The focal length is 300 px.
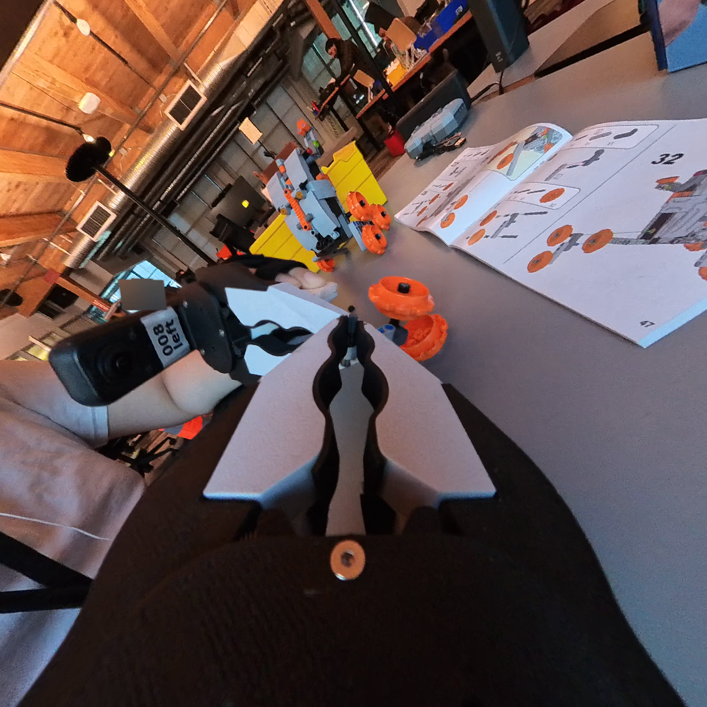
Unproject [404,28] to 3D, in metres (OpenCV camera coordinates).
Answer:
(0.436, -2.797, 2.553)

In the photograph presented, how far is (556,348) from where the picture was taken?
145 mm

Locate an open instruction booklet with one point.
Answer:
[555, 214]

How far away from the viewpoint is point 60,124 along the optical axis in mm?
4009

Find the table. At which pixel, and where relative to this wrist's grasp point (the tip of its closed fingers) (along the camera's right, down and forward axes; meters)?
[535,421], offset (0.082, 0.043, -0.022)

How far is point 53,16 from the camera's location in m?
3.09

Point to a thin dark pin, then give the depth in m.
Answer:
(351,325), 0.141 m

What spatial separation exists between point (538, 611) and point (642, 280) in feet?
0.51

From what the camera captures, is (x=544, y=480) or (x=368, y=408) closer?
(x=544, y=480)

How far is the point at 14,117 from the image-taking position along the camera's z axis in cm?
350.8

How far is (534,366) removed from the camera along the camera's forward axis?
0.482 ft

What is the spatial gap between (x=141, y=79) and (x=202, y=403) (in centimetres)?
692.3

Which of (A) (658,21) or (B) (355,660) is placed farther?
(A) (658,21)

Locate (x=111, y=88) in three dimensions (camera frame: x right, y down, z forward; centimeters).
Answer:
(-359.0, -392.2, 439.1)

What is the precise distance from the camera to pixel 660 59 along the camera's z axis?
0.21m

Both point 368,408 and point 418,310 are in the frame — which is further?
point 368,408

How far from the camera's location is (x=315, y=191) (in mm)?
365

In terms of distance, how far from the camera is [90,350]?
170mm

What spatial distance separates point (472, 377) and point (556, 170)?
177 millimetres

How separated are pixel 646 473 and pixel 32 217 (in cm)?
768.4
